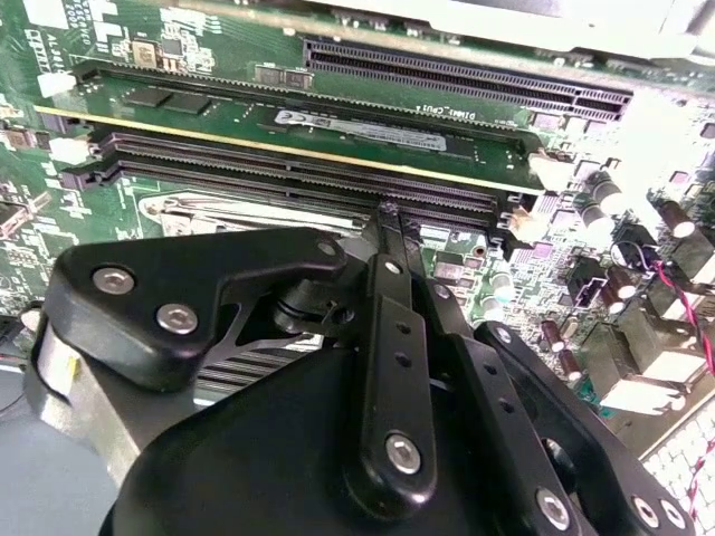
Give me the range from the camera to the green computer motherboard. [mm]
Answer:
Somewhere near 112 mm.
